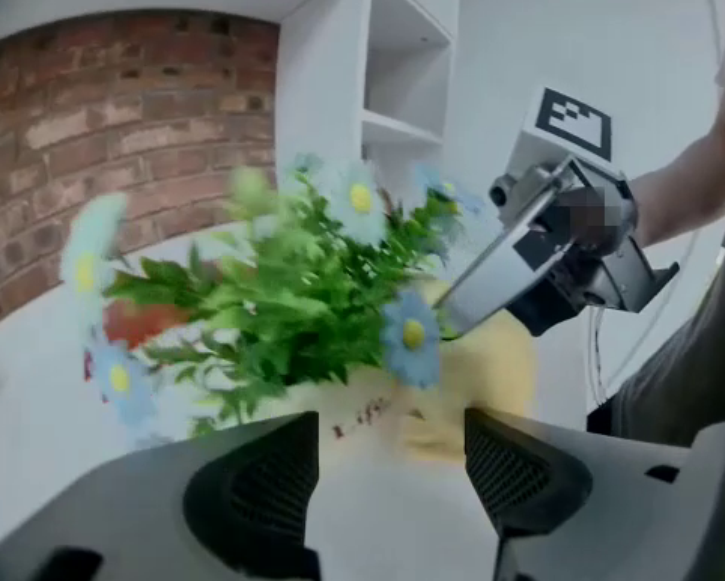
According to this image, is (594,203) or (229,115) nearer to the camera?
(594,203)

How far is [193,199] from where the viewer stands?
1.343 ft

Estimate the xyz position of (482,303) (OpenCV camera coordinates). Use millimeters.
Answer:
(66, 7, 115)

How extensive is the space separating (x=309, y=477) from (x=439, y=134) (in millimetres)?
593

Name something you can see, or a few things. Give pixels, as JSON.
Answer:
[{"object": "white flower pot", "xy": [360, 408]}]

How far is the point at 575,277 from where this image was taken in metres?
0.12

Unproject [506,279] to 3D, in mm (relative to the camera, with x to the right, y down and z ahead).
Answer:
(76, -7, 106)

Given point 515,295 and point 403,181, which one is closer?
point 515,295

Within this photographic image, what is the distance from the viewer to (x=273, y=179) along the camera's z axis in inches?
20.65

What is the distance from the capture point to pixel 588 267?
10.6cm

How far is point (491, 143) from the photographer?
386mm

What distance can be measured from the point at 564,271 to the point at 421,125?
0.50 metres

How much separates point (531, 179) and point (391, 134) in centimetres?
35.5

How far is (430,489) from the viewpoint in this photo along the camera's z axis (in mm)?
116

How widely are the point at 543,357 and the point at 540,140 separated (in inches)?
9.35

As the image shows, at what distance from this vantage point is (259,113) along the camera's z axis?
431 mm

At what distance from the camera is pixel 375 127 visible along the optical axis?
1.057 ft

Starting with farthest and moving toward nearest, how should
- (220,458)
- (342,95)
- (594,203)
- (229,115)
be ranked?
1. (229,115)
2. (342,95)
3. (594,203)
4. (220,458)
